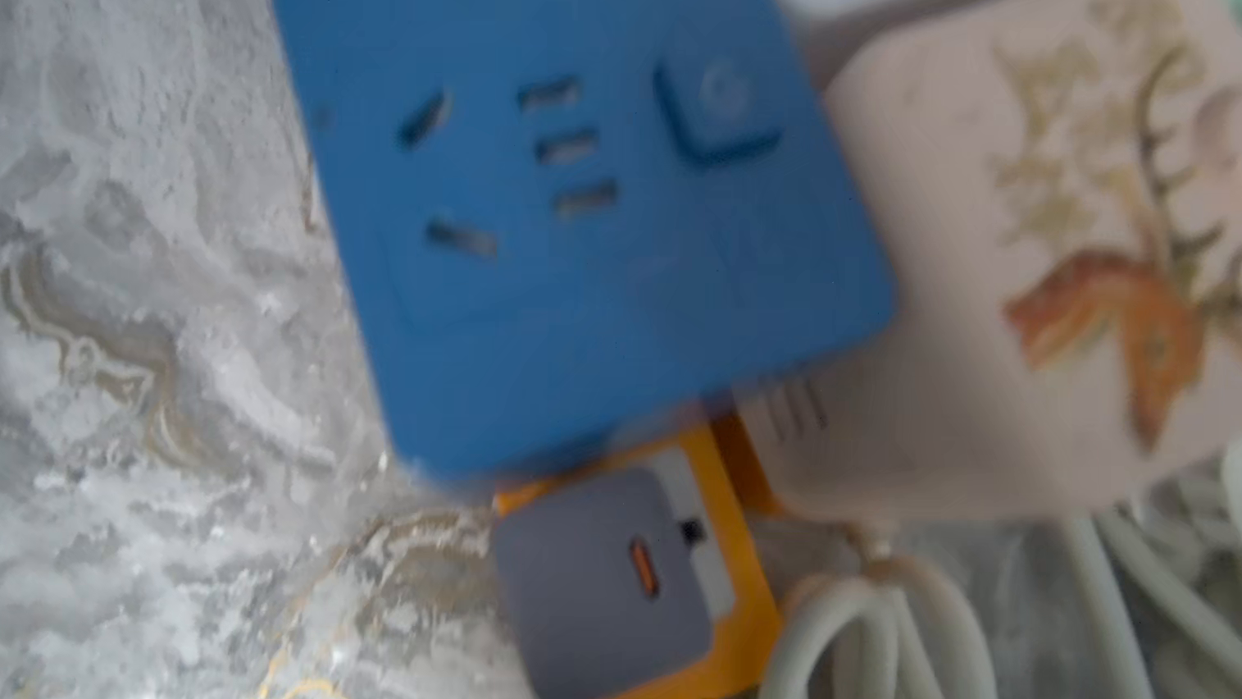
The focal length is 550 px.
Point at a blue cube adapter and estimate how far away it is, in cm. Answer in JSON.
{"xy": [609, 247], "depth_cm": 6.4}
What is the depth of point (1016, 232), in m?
0.060
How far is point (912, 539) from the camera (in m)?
0.150
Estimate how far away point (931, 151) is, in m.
0.062
